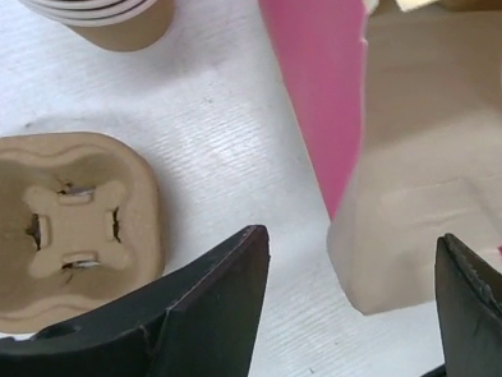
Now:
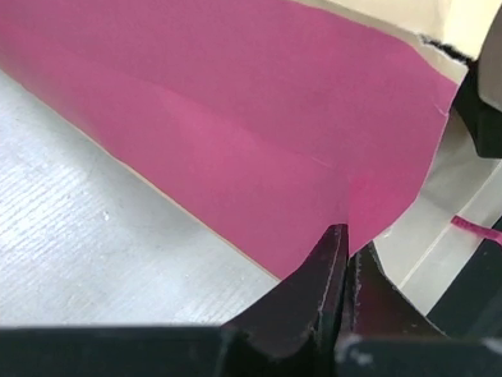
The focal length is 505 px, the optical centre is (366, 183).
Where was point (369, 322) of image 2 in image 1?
on the gripper
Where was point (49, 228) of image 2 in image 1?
[254, 156]
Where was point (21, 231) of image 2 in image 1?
[235, 153]
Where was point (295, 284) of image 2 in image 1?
on the gripper
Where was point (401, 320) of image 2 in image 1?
on the gripper
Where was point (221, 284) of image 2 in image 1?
hidden
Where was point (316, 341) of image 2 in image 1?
on the gripper
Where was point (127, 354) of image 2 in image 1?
on the gripper
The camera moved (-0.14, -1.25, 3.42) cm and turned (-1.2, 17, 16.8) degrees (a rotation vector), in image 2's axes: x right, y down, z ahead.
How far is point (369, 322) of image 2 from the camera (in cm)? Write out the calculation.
Match in image 1: it moves with the camera, so can't triangulate
Depth ≈ 8.1 cm
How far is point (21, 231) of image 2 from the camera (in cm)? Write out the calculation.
Match in image 1: (235, 153)
Lens distortion: too large to triangulate
Depth ≈ 27.2 cm
